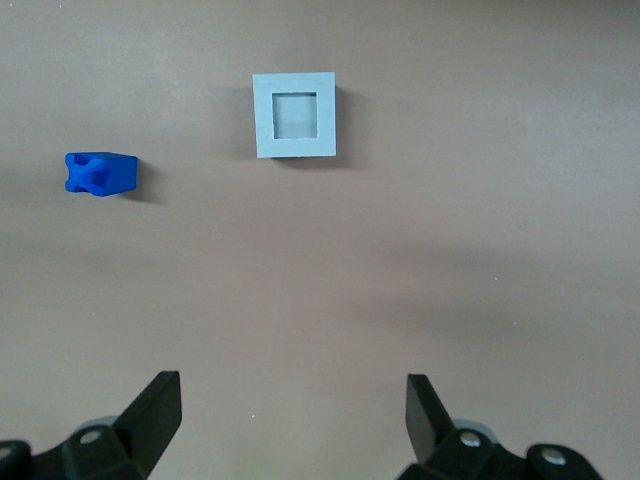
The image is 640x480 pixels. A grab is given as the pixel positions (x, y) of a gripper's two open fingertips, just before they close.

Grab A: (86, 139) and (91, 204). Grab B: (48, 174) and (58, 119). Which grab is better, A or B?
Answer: A

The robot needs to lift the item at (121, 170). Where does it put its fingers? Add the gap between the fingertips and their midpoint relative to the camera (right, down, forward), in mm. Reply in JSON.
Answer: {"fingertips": [[91, 198], [96, 147]], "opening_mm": 63, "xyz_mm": [-282, -82, 467]}

